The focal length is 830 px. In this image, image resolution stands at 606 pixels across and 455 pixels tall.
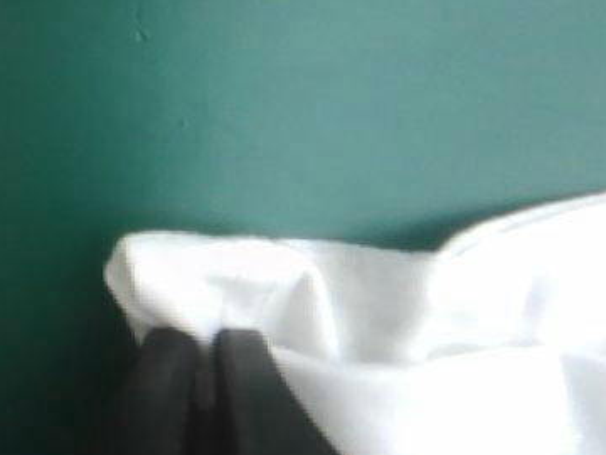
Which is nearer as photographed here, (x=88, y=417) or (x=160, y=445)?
(x=160, y=445)

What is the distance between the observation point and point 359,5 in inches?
5.51

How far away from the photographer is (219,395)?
3.96 inches

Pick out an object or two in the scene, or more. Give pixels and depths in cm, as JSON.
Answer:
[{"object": "T-shirt", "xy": [478, 329], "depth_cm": 14.4}]

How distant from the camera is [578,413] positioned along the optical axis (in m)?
0.146

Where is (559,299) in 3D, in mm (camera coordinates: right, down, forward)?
(42, 12, 146)

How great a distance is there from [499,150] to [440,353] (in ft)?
0.117

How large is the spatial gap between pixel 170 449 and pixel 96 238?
5.5 cm

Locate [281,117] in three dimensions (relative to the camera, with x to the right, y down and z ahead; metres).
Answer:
(-0.003, -0.018, 0.138)

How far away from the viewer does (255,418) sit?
92 millimetres

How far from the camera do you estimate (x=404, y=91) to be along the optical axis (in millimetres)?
143

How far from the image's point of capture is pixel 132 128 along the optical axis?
0.132 m

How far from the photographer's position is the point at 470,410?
142mm

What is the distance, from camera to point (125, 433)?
8.7 cm

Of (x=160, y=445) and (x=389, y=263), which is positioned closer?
(x=160, y=445)

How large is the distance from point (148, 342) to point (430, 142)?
0.202 ft

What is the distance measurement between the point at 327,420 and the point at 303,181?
0.039m
